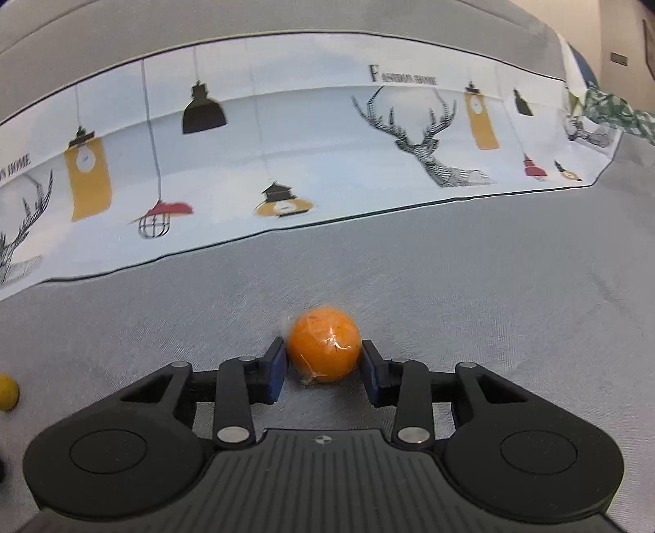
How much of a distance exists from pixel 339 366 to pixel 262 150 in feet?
1.019

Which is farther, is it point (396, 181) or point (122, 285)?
point (396, 181)

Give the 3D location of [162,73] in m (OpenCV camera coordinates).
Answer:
(-0.199, -0.245, 0.275)

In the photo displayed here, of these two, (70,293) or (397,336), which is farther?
(70,293)

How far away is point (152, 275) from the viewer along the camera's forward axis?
21.3cm

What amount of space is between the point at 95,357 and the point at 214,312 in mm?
87

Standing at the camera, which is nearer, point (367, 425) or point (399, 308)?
point (367, 425)

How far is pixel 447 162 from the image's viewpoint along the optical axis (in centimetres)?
41.0

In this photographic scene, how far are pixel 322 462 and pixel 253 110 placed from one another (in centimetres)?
37.9

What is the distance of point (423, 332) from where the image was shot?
0.562 feet

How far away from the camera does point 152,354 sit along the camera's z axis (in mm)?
155

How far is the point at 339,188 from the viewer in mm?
336

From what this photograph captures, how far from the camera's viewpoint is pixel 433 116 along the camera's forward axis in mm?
409

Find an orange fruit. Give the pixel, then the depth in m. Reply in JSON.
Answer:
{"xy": [324, 345], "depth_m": 0.125}

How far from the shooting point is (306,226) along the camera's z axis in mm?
272

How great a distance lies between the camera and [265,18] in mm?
288

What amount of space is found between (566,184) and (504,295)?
45.0cm

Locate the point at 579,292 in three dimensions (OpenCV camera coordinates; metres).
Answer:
(0.217, 0.015, 0.196)
